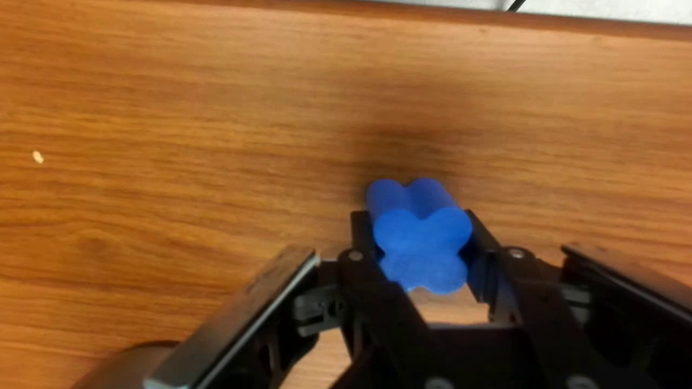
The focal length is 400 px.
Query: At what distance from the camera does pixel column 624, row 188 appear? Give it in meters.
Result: Approx. 0.188 m.
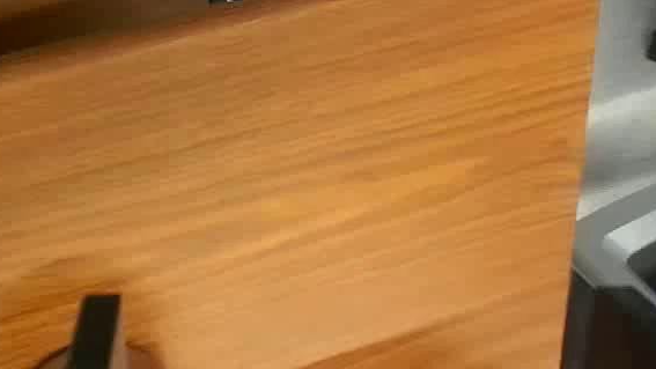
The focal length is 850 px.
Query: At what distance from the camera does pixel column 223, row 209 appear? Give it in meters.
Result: Approx. 0.498 m.
